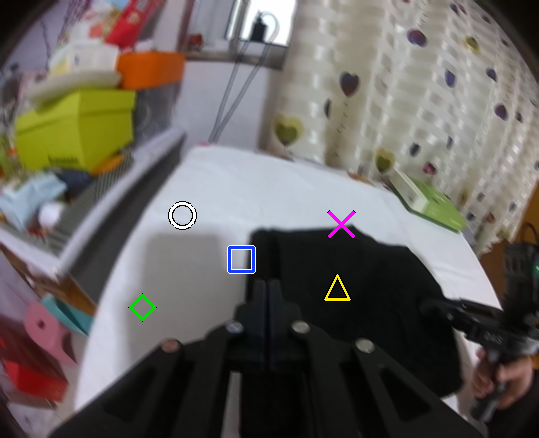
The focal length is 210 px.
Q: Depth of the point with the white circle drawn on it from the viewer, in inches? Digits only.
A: 9.1
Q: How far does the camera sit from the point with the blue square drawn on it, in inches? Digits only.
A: 8.1
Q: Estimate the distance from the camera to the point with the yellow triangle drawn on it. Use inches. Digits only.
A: 7.3
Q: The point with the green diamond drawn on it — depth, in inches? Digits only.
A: 5.7
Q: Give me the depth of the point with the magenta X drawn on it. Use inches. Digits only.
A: 11.3
